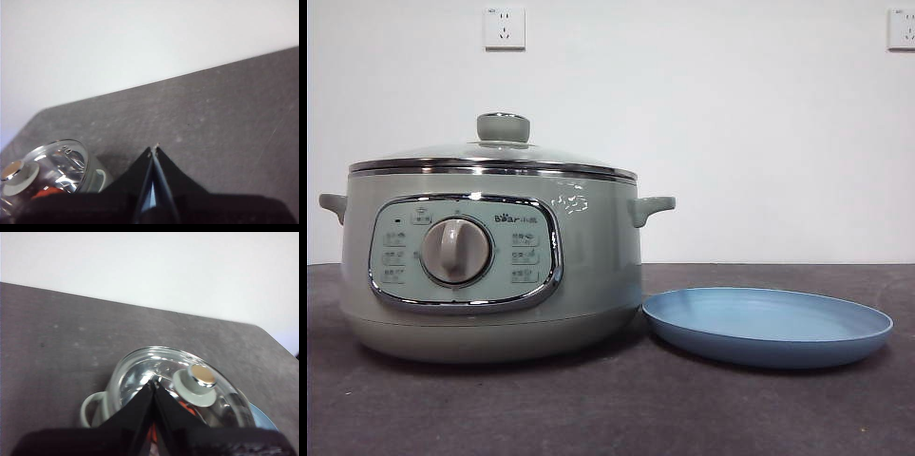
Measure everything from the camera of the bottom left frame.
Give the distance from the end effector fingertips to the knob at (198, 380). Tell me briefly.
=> The knob at (198, 380) lies roughly 6.6 inches from the fingertips.
